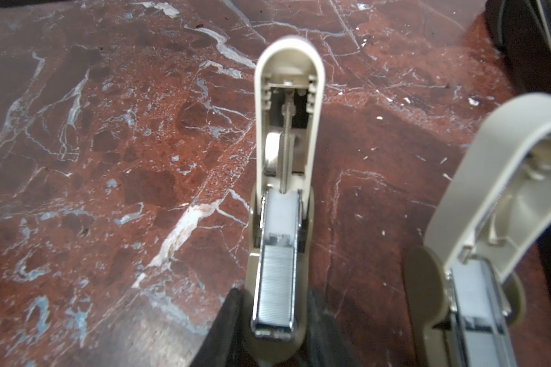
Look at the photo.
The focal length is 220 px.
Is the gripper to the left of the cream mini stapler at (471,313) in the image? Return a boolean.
true
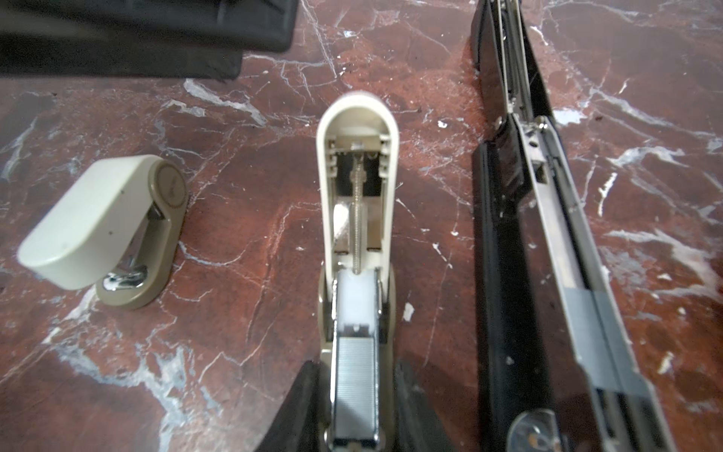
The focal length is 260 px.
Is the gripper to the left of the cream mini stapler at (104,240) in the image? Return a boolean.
false
